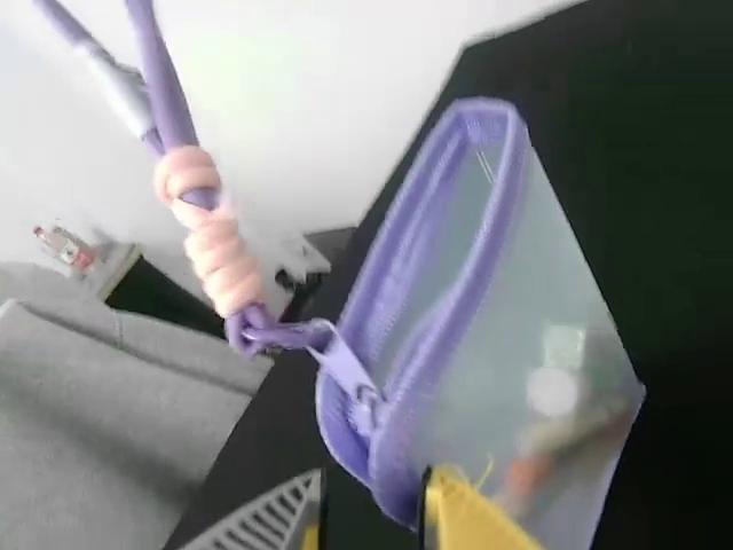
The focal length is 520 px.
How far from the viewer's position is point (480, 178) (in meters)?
0.161

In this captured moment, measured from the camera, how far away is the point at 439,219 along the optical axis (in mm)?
156

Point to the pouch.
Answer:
(505, 299)

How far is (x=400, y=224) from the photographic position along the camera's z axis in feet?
0.510

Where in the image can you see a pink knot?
(206, 229)
